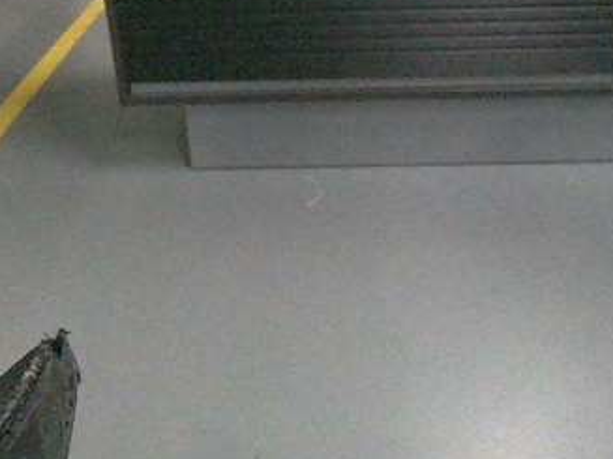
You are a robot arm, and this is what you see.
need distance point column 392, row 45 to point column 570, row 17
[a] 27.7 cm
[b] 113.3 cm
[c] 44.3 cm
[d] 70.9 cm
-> a
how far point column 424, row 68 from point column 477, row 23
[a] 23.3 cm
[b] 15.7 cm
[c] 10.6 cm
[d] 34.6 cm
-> c
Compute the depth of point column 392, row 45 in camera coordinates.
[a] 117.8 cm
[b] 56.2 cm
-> a
